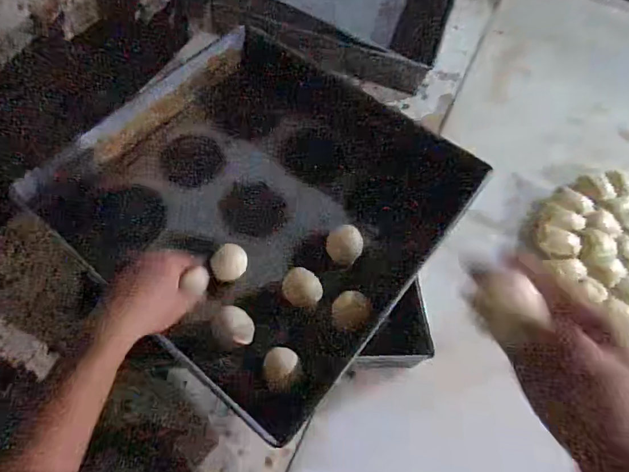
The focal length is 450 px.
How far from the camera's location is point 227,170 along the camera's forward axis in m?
0.604

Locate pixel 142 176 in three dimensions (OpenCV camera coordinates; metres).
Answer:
(-0.226, -0.078, 0.553)

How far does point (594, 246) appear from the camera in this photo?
0.681 meters

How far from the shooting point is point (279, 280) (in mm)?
531

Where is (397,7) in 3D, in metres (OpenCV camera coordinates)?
(0.153, -0.446, 0.894)

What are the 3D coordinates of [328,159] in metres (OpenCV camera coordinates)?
(0.014, -0.104, 0.607)

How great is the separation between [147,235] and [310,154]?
24.2 cm

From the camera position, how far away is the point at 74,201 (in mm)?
489

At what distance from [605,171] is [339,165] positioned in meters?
0.436

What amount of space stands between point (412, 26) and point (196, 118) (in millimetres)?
493

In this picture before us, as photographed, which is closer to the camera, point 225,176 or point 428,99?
point 225,176

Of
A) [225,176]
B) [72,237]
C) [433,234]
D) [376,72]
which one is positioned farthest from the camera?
[376,72]

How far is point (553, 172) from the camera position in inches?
30.09

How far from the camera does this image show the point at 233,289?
0.508 metres

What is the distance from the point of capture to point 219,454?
0.489 m

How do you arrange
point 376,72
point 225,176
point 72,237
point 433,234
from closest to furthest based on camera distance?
point 72,237, point 433,234, point 225,176, point 376,72

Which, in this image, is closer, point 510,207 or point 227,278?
point 227,278

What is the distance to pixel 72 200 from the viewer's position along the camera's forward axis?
1.599 feet

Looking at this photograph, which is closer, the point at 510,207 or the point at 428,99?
the point at 510,207

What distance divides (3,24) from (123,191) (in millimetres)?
574

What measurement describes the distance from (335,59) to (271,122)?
0.244 meters

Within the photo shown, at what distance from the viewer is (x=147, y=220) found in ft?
1.772

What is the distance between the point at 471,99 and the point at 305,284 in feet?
1.887
